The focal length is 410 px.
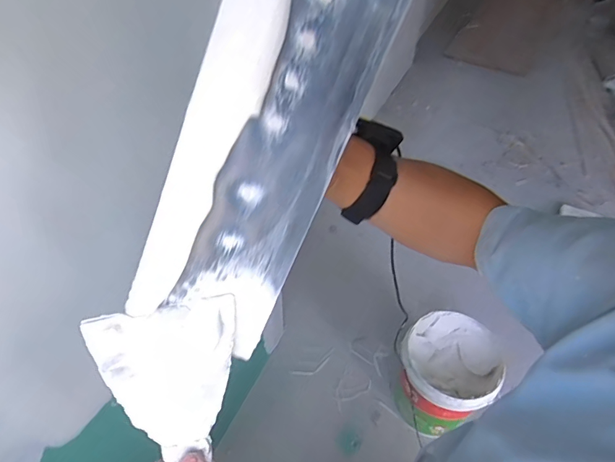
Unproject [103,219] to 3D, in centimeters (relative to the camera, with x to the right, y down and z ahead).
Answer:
(-27.2, -1.5, 56.3)

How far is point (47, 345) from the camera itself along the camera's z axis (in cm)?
56.2

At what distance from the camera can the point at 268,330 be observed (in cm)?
161.3

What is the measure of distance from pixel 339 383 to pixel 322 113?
56.99 inches

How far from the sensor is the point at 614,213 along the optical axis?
6.944ft

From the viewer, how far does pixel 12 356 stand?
0.54 metres

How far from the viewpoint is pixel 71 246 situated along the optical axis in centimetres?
55.1

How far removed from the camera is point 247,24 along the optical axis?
212 millimetres

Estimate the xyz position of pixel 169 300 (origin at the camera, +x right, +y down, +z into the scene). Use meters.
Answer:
(-0.092, 0.046, 0.278)

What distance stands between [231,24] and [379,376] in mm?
1550

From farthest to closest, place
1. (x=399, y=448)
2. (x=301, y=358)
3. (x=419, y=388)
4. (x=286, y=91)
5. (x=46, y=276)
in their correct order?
(x=301, y=358) > (x=399, y=448) > (x=419, y=388) > (x=46, y=276) > (x=286, y=91)

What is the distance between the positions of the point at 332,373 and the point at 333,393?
0.08 m

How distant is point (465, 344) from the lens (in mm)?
1334

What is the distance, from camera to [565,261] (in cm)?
30.0

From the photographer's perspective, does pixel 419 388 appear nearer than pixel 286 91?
No

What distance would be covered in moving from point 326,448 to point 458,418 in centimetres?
48.0

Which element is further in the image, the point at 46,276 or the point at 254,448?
the point at 254,448

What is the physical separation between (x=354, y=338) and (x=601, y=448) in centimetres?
147.2

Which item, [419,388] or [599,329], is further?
[419,388]

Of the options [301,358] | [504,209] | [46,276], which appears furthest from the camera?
[301,358]

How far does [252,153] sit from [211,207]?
0.04m

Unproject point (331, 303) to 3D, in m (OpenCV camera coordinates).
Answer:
(0.096, 0.289, 1.655)

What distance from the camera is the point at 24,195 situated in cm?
51.2
